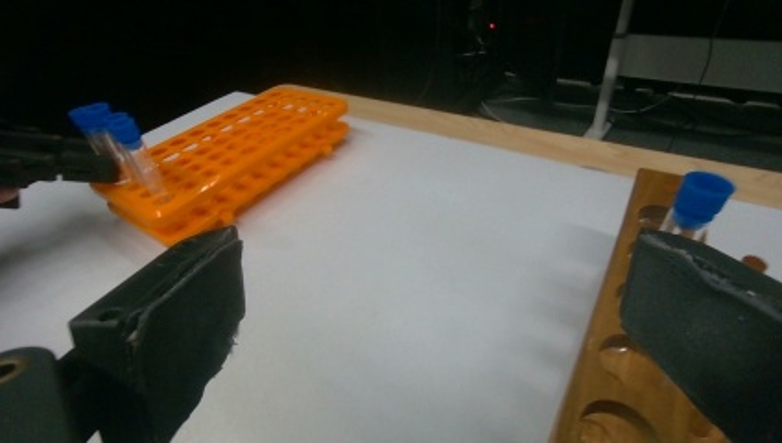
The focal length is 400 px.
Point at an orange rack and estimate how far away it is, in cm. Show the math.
Pixel: (235, 155)
Edge pixels: (125, 217), (345, 110)
Apparent size = sqrt((345 - 125)^2 + (217 - 110)^2) = 245 px
Physical size: about 23.9 cm
Depth = focal length * physical size / apparent size = 400 * 23.9 / 245 = 39.0 cm
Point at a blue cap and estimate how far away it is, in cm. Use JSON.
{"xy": [707, 189], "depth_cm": 14.9}
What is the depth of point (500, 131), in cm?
50.0
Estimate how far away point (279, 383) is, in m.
0.24
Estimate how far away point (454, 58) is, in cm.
162.1
